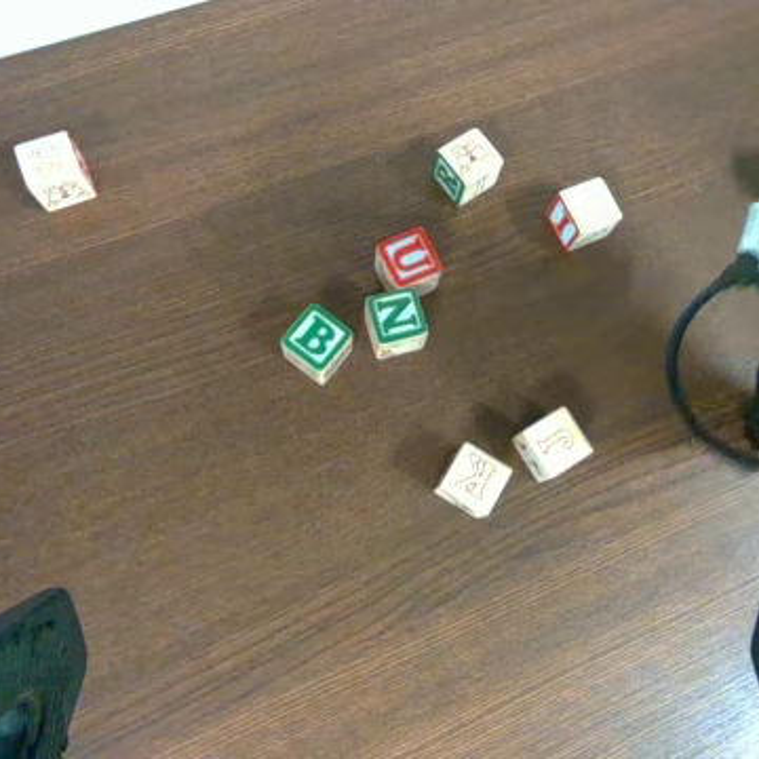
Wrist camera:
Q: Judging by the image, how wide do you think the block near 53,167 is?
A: 3.3 cm
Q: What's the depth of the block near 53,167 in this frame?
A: 39.4 cm
